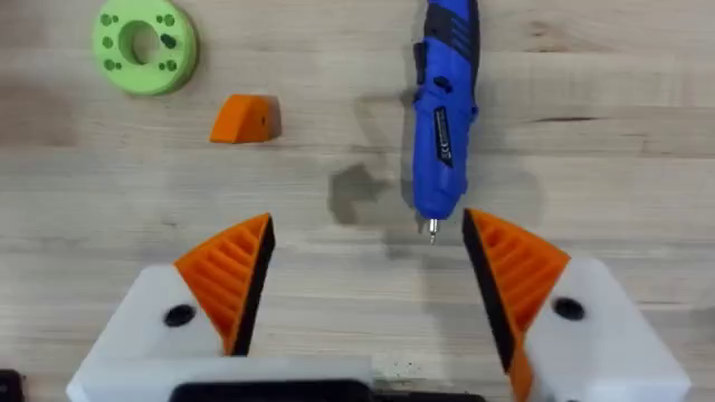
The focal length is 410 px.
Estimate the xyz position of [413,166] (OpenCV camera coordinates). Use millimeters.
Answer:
(44, -24, 349)

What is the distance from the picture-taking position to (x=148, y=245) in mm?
412

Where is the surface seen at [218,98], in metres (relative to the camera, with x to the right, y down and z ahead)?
(-0.135, -0.090, 0.383)

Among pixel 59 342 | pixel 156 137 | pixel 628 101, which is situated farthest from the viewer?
pixel 59 342

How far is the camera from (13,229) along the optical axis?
417mm

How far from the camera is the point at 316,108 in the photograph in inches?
14.96

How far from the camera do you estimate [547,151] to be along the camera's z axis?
0.375 meters

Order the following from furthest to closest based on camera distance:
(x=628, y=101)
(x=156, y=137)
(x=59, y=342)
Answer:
1. (x=59, y=342)
2. (x=156, y=137)
3. (x=628, y=101)

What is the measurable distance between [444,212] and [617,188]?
16.8 centimetres

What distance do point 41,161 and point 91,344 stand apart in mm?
198

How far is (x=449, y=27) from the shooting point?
1.076ft

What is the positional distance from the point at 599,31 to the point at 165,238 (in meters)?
0.448

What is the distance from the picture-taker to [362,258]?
0.402m

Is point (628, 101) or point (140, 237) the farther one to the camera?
point (140, 237)

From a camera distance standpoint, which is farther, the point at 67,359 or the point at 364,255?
the point at 67,359

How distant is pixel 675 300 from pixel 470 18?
0.329 meters

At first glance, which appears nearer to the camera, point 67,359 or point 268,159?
point 268,159

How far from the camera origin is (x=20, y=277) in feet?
1.399

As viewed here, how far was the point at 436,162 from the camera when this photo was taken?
0.338 m

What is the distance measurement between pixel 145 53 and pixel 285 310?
0.281 m

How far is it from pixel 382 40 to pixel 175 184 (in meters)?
0.241

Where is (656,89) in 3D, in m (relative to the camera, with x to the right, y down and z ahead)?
(0.260, -0.093, 0.360)

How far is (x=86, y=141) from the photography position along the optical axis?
0.397m
